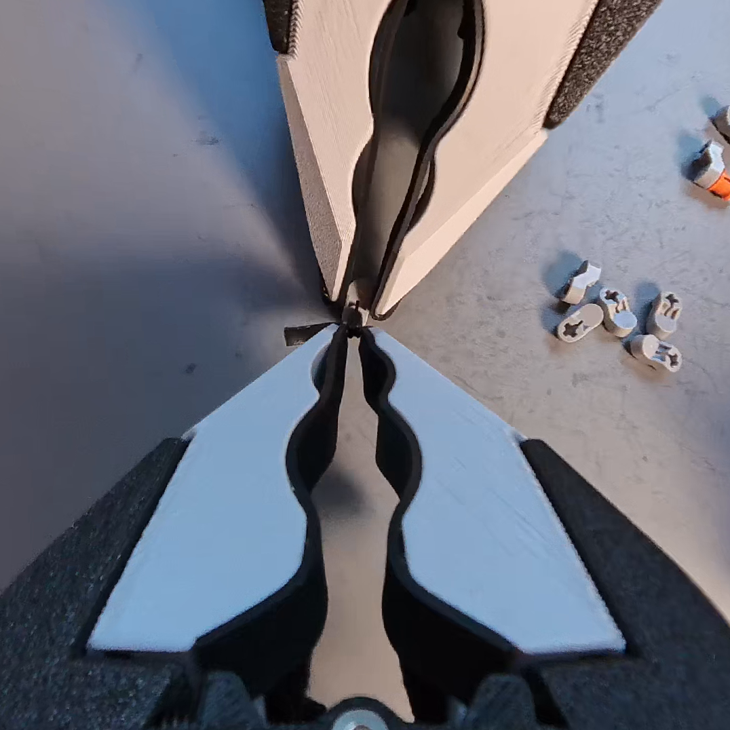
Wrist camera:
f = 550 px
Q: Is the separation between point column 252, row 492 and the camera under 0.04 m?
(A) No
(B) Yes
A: A
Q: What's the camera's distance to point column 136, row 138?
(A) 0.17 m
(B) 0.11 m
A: A
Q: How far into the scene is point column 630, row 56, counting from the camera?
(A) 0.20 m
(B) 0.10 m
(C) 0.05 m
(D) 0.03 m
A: A
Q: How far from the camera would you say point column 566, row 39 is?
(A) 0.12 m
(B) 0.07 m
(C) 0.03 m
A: A
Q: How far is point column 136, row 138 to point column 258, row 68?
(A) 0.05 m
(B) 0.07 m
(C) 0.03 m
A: A
